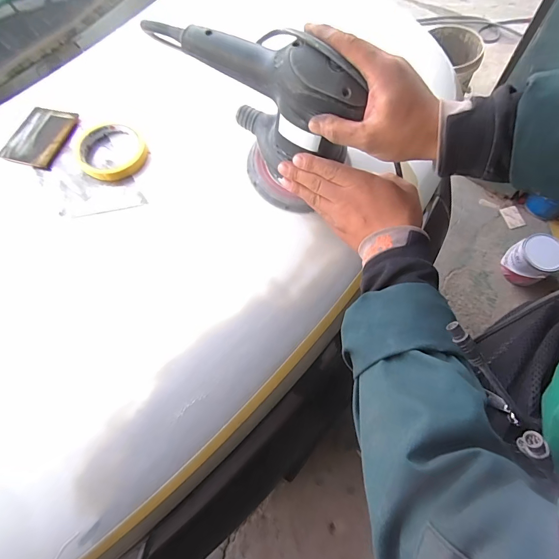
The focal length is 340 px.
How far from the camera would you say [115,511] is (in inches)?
14.88

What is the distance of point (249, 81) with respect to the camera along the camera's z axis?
0.37 meters

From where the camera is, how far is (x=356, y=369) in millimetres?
317

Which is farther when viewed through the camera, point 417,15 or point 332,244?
point 417,15

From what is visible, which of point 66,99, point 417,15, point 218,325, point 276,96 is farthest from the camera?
point 417,15

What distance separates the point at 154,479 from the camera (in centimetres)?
38.3

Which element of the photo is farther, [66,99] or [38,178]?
[66,99]

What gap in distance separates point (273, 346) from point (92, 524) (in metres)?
0.27

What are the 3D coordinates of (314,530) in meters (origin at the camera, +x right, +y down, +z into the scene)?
(0.117, 0.817, 1.102)

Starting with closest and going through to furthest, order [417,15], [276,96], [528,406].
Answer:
[528,406] < [276,96] < [417,15]

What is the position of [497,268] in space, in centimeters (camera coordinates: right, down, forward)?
(91.6, -4.5, 138.3)

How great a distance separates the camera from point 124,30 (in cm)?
57.3

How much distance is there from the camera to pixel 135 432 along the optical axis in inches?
15.02

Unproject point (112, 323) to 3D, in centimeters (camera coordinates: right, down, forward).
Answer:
(-20.1, 5.3, 42.2)

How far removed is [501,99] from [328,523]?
1.27 metres

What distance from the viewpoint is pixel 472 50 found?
1.57 metres

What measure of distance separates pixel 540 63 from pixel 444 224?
0.71 meters

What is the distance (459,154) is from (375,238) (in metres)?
0.11

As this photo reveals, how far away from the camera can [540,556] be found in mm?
145

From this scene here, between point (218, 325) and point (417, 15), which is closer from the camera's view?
point (218, 325)

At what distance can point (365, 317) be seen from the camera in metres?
0.31

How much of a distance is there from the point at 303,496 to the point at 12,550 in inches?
38.43

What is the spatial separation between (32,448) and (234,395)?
0.22 meters
